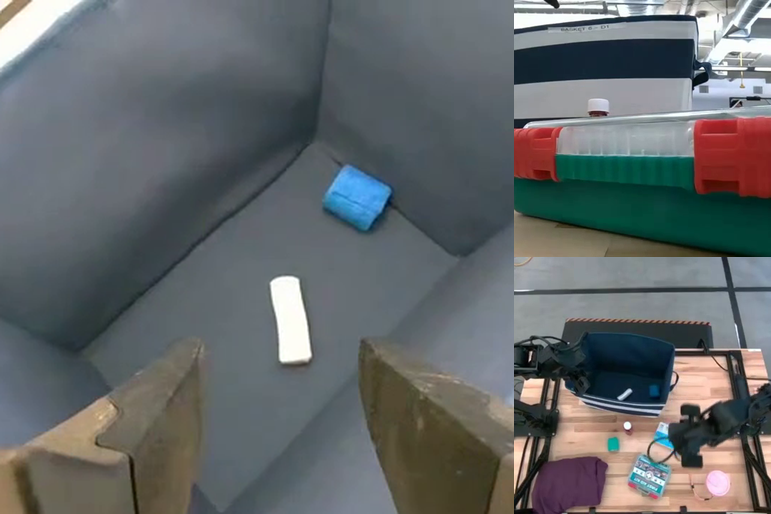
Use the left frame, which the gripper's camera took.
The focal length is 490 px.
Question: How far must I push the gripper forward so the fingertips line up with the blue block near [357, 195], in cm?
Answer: 37.0 cm

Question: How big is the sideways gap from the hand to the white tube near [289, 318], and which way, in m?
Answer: 0.033 m right

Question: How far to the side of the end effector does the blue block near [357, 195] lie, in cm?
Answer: 10.0 cm right

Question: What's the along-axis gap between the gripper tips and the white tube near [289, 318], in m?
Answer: 0.308 m

